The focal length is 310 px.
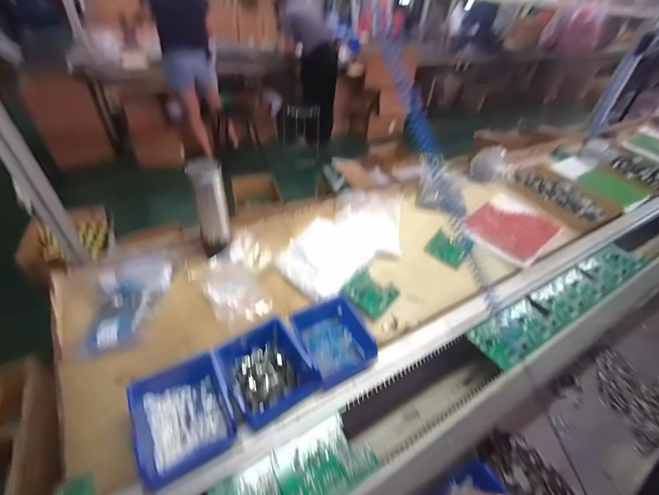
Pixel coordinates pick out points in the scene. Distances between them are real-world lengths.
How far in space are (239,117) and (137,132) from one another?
2.460ft

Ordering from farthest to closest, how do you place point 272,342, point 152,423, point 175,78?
point 175,78, point 272,342, point 152,423

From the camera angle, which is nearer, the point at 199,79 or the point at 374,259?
the point at 374,259

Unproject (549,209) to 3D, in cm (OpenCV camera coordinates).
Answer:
(67.1, -11.7, 93.9)

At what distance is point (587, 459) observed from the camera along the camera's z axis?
1.636 feet

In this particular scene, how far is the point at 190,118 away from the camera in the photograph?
2346 mm

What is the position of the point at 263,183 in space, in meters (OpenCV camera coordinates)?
(-0.391, -0.379, 1.830)

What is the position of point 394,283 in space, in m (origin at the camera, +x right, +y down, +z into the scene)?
(0.147, 0.082, 0.696)

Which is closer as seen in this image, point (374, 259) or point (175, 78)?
point (374, 259)

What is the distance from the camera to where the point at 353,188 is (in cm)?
175.0

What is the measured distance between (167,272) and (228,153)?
2.18m

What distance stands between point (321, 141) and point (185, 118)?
108.4cm

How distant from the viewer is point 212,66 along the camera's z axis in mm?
2228

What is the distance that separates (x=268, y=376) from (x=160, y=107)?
7.922ft

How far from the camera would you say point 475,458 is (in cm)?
46.1

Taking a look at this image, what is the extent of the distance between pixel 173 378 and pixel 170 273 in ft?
0.73

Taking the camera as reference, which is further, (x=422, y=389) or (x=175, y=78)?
(x=175, y=78)

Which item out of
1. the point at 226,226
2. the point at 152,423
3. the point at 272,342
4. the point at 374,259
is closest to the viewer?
the point at 152,423

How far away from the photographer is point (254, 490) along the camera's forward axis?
409 millimetres

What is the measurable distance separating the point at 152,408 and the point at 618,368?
0.85 metres

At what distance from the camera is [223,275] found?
0.63 m

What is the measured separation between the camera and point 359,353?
0.56 metres

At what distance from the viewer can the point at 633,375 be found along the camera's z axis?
24.17 inches
